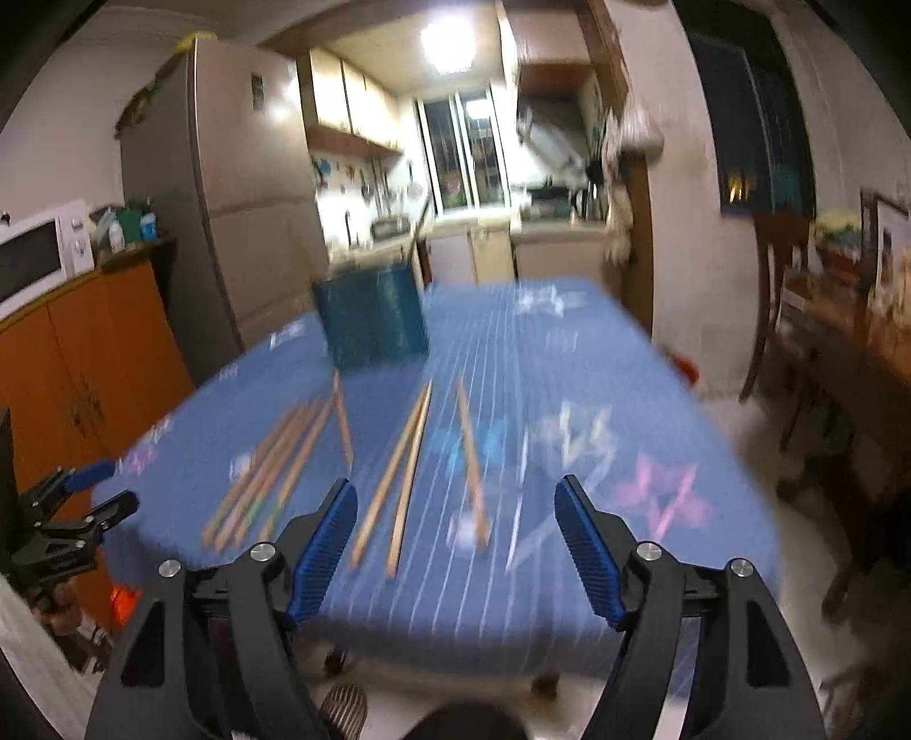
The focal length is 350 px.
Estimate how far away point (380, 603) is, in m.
0.172
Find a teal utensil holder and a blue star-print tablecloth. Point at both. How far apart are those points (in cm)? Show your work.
Teal utensil holder: pixel (373, 319), depth: about 45.0 cm
Blue star-print tablecloth: pixel (570, 353), depth: about 42.1 cm
Gap across the image: about 25.6 cm
Depth gap = 45.0 - 42.1 = 2.9 cm
Total distance = sqrt(gap across the image^2 + depth gap^2) = sqrt(25.6^2 + 2.9^2) = 25.8 cm
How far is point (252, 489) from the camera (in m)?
0.278
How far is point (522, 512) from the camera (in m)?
0.221
